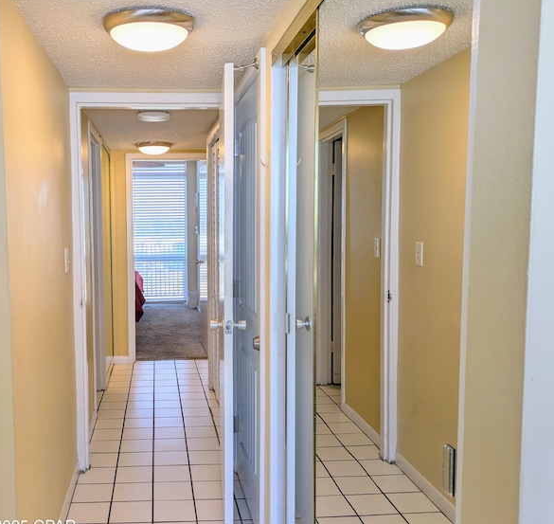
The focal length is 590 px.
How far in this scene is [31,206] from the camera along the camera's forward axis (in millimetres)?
2014

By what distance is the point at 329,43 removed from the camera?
1.60m

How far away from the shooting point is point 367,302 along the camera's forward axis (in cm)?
150

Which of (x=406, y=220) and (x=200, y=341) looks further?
(x=200, y=341)

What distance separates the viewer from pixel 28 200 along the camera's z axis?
6.45 ft

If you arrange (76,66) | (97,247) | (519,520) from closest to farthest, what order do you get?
(519,520) < (76,66) < (97,247)

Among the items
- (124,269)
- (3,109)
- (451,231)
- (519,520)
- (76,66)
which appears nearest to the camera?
(519,520)

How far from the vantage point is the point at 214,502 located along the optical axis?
110 inches

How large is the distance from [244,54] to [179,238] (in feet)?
22.4

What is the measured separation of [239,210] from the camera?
2.77 meters

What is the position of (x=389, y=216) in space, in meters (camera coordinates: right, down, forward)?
(0.26, -0.10, 1.34)

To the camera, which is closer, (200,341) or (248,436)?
(248,436)

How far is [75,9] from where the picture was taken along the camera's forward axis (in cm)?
186

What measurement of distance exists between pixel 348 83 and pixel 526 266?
3.41ft

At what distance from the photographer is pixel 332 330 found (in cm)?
171

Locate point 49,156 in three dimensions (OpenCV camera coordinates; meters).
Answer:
(-0.93, -0.43, 2.42)

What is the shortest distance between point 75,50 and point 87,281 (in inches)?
72.9

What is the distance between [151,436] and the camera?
3.70 meters

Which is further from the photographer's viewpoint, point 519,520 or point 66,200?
point 66,200

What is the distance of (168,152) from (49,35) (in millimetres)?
3688

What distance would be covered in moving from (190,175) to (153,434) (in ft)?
19.1

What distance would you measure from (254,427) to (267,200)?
1.03m

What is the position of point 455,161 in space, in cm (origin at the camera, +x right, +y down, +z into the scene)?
(29, -16, 96)
